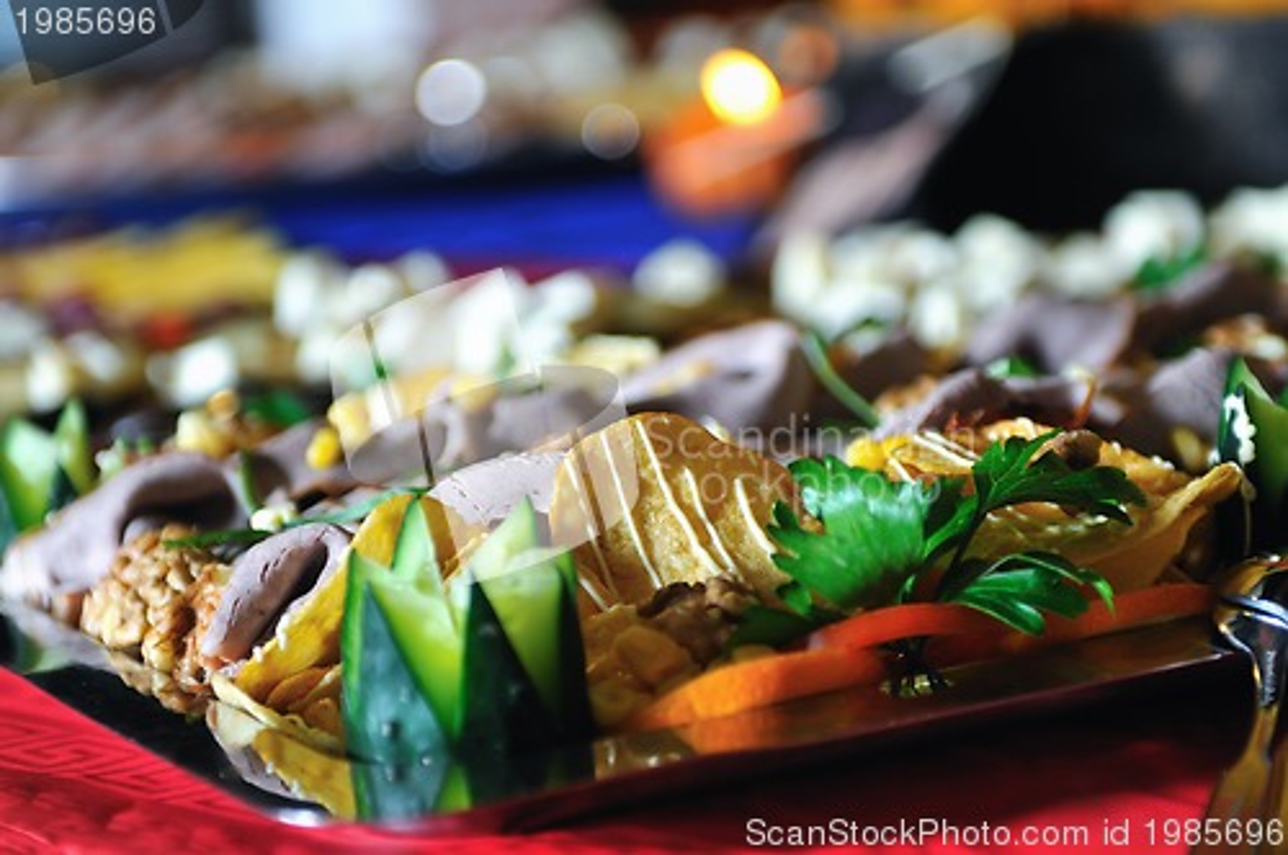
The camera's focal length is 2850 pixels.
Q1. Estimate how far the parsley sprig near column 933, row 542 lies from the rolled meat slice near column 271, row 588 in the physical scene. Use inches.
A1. 5.0

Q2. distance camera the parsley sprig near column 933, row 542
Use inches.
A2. 20.2

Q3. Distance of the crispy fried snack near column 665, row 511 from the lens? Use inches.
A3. 21.1

